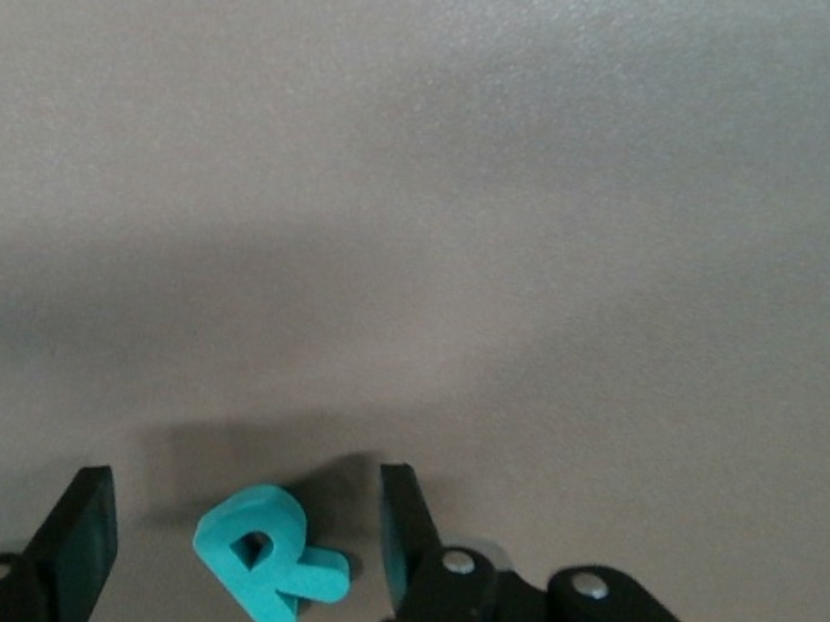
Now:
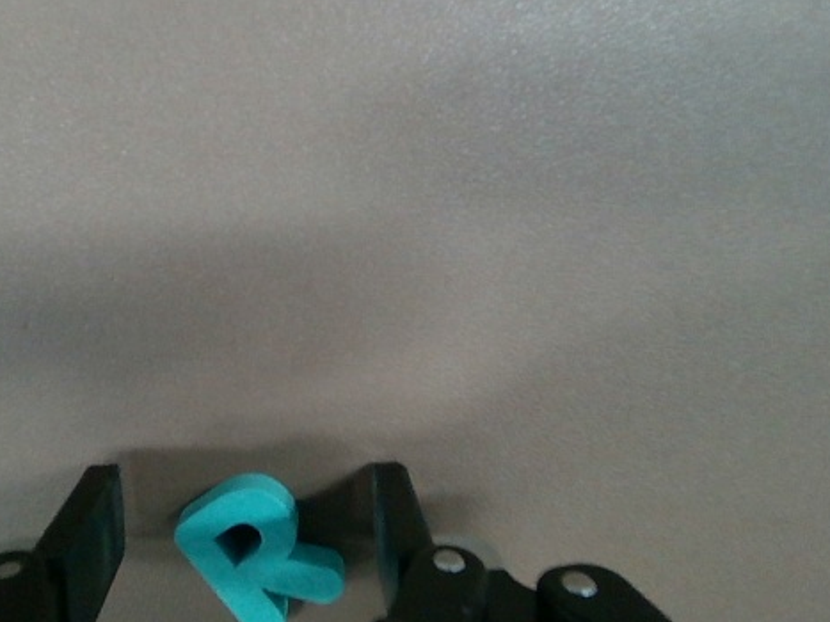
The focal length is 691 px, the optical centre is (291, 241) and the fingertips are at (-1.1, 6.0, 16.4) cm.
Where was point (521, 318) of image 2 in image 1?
[512, 302]
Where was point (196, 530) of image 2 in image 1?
[211, 537]
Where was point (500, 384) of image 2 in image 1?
[492, 367]
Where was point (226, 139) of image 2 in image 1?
[226, 137]
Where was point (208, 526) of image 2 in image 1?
[223, 534]
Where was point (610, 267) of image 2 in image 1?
[598, 250]
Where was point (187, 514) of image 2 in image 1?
[204, 521]
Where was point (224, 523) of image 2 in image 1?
[238, 531]
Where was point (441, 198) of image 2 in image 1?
[437, 186]
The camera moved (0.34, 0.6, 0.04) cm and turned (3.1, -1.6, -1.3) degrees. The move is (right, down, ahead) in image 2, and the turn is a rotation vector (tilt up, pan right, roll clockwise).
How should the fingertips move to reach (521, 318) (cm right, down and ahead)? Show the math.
In image 1: (512, 302)
Lens distortion: small
Without the rotation = (512, 302) rotated by (-3.1, 1.6, 1.3) degrees = (533, 346)
Disparity in y = 346 − 318 = 28 px
Pixels from centre = 346 − 241 = 105 px
Depth = (focal length × move down − pixels from centre × move ahead) ÷ disparity = (691 × 0.6 − 105 × 0.04) ÷ 28 = (414.6 − 4.2) ÷ 28 = 410.4 ÷ 28 = 14.7 cm
Right of the camera = (x − centre x) × depth ÷ focal length = (521 − 291) × 14.7 ÷ 691 = 4.9 cm
Down from the camera = (y − centre y) × depth ÷ focal length = (318 − 241) × 14.7 ÷ 691 = 1.6 cm
From the fingertips = (right, down, depth) − fingertips = (4.9, 1.6, 14.7) − (-1.1, 6.0, 16.4) = (6.0, -4.4, -1.7) cm
Between the fingers? no
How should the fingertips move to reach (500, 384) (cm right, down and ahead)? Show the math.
In image 1: (492, 367)
Lens distortion: small
Without the rotation = (492, 367) rotated by (-3.1, 1.6, 1.3) degrees = (512, 412)
Disparity in y = 412 − 384 = 28 px
Pixels from centre = 412 − 241 = 171 px
Depth = (focal length × move down − pixels from centre × move ahead) ÷ disparity = (691 × 0.6 − 171 × 0.04) ÷ 28 = (414.6 − 6.84) ÷ 28 = 407.76 ÷ 28 = 14.6 cm
Right of the camera = (x − centre x) × depth ÷ focal length = (500 − 291) × 14.6 ÷ 691 = 4.4 cm
Down from the camera = (y − centre y) × depth ÷ focal length = (384 − 241) × 14.6 ÷ 691 = 3.0 cm
From the fingertips = (right, down, depth) − fingertips = (4.4, 3.0, 14.6) − (-1.1, 6.0, 16.4) = (5.5, -3.0, -1.8) cm
Between the fingers? no
